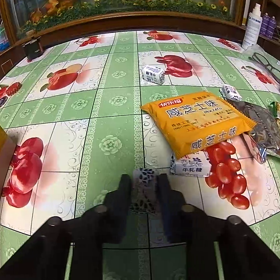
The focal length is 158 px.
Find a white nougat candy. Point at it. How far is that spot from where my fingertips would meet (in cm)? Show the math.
Where the fingertips would meet: at (142, 179), depth ~ 13.1 cm
White nougat candy: at (190, 166), depth ~ 11.9 cm
Ahead = object depth - fingertip depth = 11.9 - 13.1 = -1.2 cm
Right of the fingertips ~ 3.7 cm
Down from the fingertips ~ -1.3 cm
Straight-line distance = sqrt(ahead**2 + right**2 + down**2) = sqrt((-1.2)**2 + 3.7**2 + (-1.3)**2) = 4.1 cm
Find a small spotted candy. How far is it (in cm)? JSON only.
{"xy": [144, 187], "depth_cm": 11.6}
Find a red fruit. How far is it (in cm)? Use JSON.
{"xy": [179, 67], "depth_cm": 24.9}
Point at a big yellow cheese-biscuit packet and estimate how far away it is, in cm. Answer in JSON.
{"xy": [195, 121], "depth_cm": 13.5}
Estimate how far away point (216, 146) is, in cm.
14.9
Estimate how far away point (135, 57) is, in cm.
27.8
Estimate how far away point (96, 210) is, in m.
0.076
